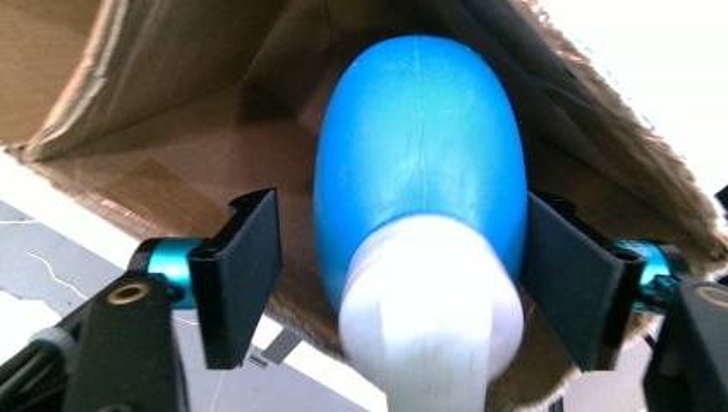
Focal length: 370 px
Estimate depth: the bottle at (419, 162). Answer in a sentence. Answer: The distance from the camera to the bottle at (419, 162) is 3.0 inches.
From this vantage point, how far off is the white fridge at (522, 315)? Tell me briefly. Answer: I can't find the white fridge in this picture.
Depth reading at the spot at (636, 19)? Answer in a sentence. Answer: The camera is separated from the spot at (636, 19) by 8.5 inches.
